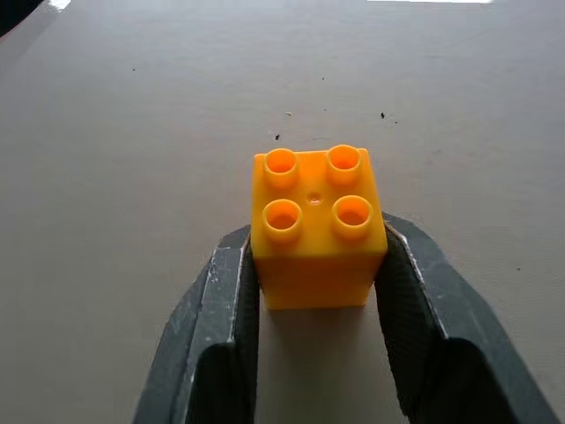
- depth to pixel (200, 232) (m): 0.12
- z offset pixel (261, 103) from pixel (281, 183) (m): 0.07
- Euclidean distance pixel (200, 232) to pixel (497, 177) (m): 0.11
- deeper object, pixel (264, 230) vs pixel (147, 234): pixel (147, 234)
